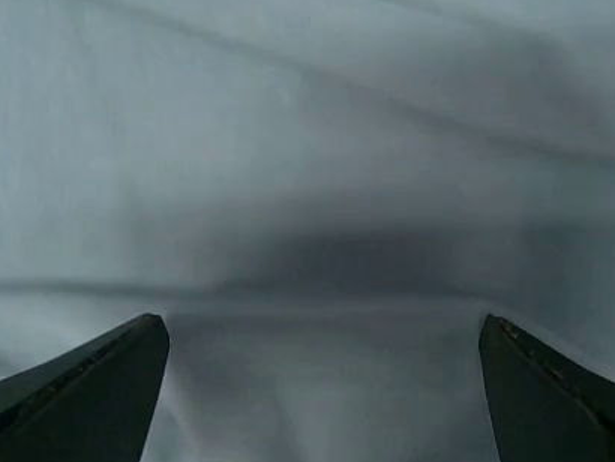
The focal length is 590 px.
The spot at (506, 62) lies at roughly 0.145 m from the camera.
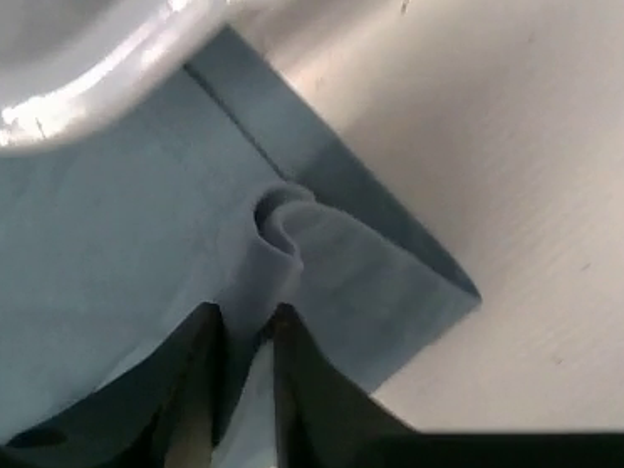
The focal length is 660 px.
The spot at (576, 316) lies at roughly 0.235 m from the camera.
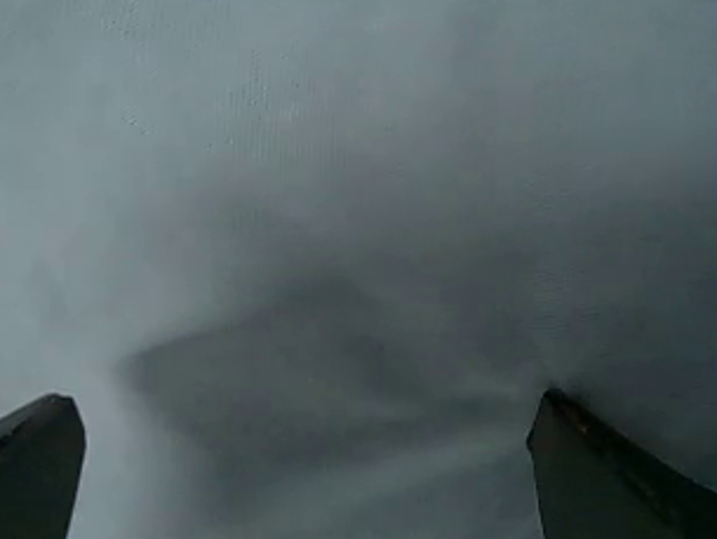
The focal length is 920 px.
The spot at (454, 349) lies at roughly 0.151 m from the camera.
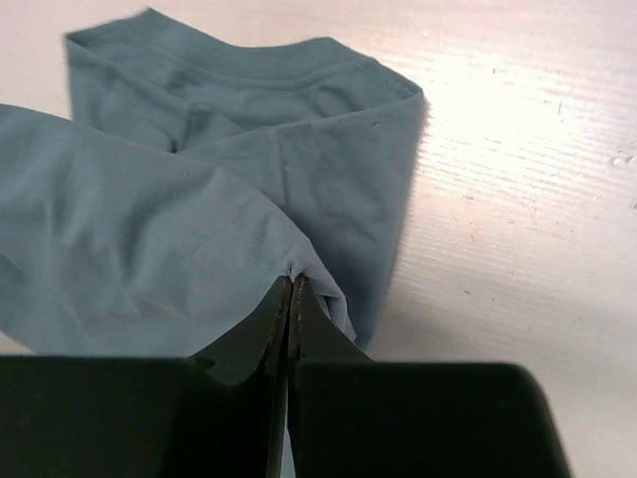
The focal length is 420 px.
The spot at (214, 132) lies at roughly 0.279 m from the camera.
